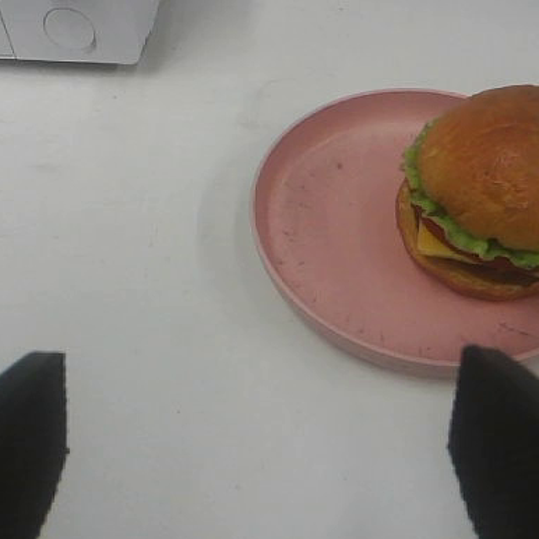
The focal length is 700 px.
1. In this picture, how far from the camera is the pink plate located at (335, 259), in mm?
425 mm
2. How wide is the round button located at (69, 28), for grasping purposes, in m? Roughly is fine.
0.04 m
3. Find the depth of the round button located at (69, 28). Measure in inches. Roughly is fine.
19 in
